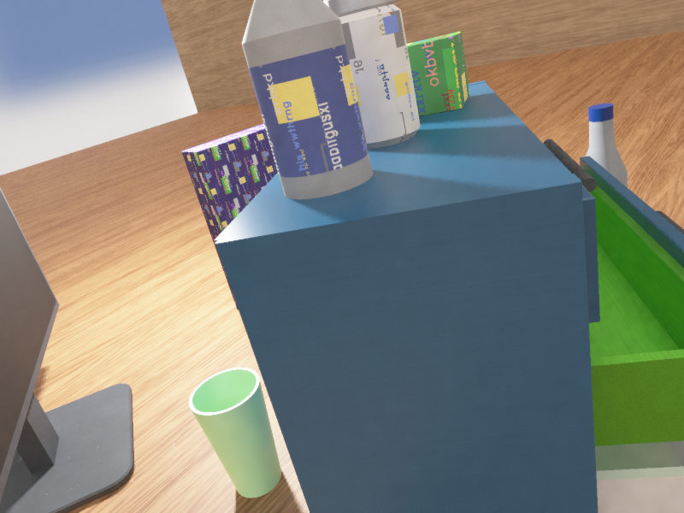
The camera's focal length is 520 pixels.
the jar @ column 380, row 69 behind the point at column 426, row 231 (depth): 12.6 cm
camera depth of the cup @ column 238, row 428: 47.0 cm
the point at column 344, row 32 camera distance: 38.7 cm
